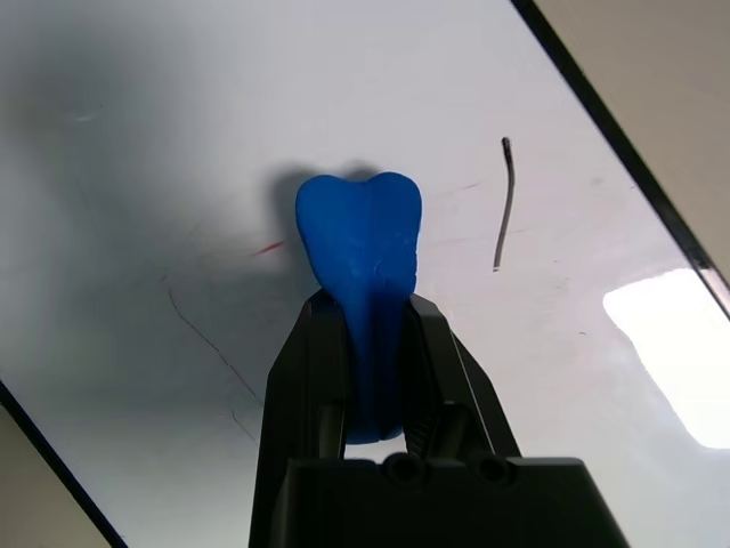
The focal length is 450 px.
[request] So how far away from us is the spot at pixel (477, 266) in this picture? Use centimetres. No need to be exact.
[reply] 15 centimetres
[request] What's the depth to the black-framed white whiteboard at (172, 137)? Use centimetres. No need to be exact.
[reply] 14 centimetres
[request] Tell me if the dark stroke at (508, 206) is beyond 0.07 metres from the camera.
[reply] yep
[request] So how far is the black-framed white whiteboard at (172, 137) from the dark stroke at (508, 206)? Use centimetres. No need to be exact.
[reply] 11 centimetres
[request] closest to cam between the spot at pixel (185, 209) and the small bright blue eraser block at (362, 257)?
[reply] the small bright blue eraser block at (362, 257)
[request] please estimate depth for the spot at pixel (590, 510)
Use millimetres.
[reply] 61 millimetres
